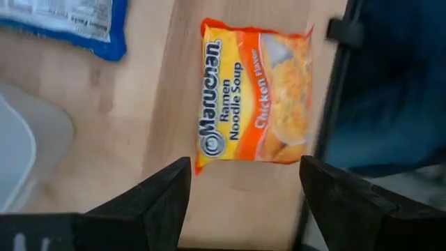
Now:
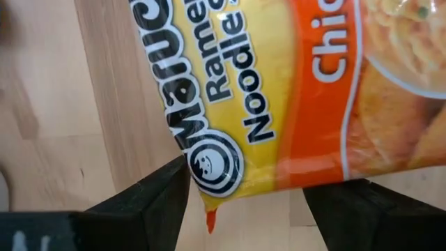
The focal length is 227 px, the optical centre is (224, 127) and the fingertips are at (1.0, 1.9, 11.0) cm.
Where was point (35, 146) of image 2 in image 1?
[104, 118]
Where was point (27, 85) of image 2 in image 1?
[116, 85]
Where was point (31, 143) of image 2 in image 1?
[102, 116]
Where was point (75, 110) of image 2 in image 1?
[139, 104]
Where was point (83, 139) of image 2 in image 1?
[137, 121]
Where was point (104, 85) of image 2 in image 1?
[162, 95]
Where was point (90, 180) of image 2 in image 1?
[131, 146]
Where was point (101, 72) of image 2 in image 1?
[163, 88]
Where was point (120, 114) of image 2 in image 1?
[165, 111]
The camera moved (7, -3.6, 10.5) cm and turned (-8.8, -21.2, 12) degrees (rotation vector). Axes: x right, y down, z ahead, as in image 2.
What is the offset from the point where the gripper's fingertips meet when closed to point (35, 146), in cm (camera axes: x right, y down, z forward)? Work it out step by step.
Same point in image 1: (104, 118)
Lens distortion: small
With the camera's turn undone = (104, 118) rotated by (8.8, 21.2, -12) degrees = (194, 100)
Parallax in x = 194 - 35 = 159 px
Pixels from centre = 194 - 224 = -30 px
Depth = (focal length * move right - pixels from centre * move ahead) / parallax = (227 * 7 - (-30) * 10.5) / 159 = (1589 - (-315)) / 159 = 1904 / 159 = 12.0 cm
Right of the camera ≈ -10.2 cm
Down from the camera ≈ 1.0 cm
From the fingertips = (right, down, depth) - fingertips = (-10.2, 1.0, 12.0) - (1.0, 1.9, 11.0) = (-11.2, -0.9, 1.0) cm
Is that point where the fingertips would close? no
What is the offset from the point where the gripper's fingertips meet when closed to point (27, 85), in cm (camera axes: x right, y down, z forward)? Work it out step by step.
Same point in image 1: (116, 85)
Lens distortion: small
With the camera's turn undone = (116, 85) rotated by (8.8, 21.2, -12) degrees = (196, 68)
Parallax in x = 196 - 27 = 169 px
Pixels from centre = 196 - 224 = -28 px
Depth = (focal length * move right - pixels from centre * move ahead) / parallax = (227 * 7 - (-28) * 10.5) / 169 = (1589 - (-294)) / 169 = 1883 / 169 = 11.1 cm
Right of the camera ≈ -9.8 cm
Down from the camera ≈ -2.1 cm
From the fingertips = (right, down, depth) - fingertips = (-9.8, -2.1, 11.1) - (1.0, 1.9, 11.0) = (-10.8, -4.0, 0.1) cm
Is that point where the fingertips would close? no
